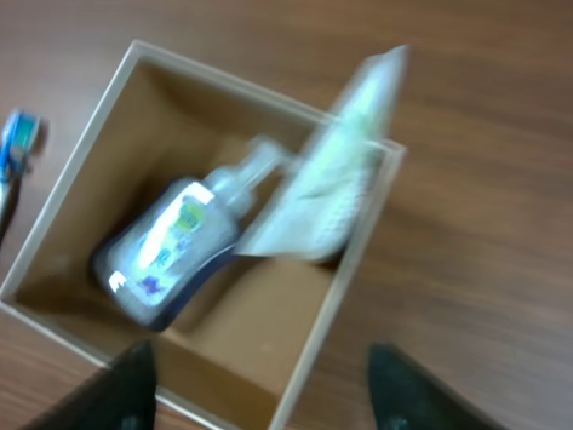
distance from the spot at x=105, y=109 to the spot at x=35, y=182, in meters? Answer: 0.159 meters
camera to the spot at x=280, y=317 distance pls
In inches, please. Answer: 12.5 inches
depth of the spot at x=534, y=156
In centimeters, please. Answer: 32.7 centimeters
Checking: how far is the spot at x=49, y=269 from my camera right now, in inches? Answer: 10.8 inches
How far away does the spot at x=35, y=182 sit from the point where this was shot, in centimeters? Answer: 35.4 centimeters
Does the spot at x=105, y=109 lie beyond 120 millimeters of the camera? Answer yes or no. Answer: yes
